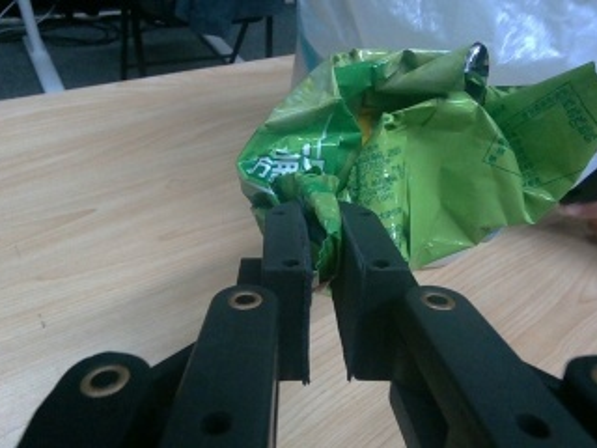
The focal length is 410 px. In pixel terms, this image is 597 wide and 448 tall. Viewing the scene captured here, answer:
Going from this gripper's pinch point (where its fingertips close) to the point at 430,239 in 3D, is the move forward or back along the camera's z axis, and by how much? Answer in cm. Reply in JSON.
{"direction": "forward", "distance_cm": 1.8}

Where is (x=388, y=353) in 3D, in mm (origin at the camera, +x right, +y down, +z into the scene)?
(18, 26, 83)

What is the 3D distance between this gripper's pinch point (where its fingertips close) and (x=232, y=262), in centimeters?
21.8

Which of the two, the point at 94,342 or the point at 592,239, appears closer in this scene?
the point at 94,342

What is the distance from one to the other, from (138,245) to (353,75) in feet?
0.805

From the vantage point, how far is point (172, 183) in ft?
1.217

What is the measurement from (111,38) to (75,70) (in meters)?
0.294

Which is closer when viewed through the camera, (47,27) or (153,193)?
(153,193)

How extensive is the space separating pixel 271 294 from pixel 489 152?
8.6 centimetres

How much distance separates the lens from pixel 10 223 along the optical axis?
0.309 m

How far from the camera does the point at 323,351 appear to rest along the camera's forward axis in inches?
11.13

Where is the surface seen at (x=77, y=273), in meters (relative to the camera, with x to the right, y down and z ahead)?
(-0.163, 0.036, 0.290)

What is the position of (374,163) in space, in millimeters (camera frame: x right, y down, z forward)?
(22, -18, 121)

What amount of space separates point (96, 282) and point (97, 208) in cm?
7.7

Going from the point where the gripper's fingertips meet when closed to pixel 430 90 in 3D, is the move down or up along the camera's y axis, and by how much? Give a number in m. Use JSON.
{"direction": "up", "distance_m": 0.050}

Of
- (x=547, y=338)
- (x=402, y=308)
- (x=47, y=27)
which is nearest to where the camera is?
(x=402, y=308)

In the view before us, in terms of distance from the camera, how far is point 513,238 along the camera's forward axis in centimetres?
40.3

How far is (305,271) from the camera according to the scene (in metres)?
0.078

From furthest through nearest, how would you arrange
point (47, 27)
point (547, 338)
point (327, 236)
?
point (47, 27) > point (547, 338) > point (327, 236)

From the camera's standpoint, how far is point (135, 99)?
17.85 inches

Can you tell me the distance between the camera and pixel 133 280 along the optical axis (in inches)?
11.62

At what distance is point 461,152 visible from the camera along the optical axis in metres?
0.127

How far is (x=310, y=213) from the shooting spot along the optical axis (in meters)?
0.105

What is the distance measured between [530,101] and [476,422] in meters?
0.114

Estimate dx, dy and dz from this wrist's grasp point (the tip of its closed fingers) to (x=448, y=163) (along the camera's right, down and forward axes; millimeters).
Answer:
(43, -27, 16)

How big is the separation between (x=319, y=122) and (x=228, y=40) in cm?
183.4

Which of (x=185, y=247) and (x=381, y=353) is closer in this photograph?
(x=381, y=353)
